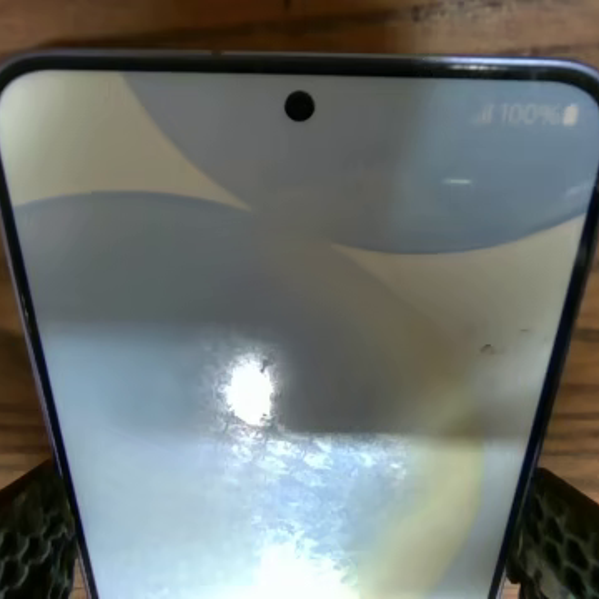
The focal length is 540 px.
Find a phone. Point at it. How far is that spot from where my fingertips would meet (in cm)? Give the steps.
Where the fingertips would meet: pixel (300, 492), depth ≈ 9.5 cm
Phone: pixel (301, 222), depth ≈ 7.3 cm
Ahead = object depth − fingertip depth = 7.3 − 9.5 = -2.2 cm
Right of the fingertips ≈ 0.0 cm
Down from the fingertips ≈ -4.4 cm
Straight-line distance = √(ahead² + right² + down²) = √((-2.2)² + 0.0² + (-4.4)²) = 4.9 cm
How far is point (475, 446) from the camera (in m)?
0.089
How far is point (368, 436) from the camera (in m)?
0.088
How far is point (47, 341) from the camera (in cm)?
8.0
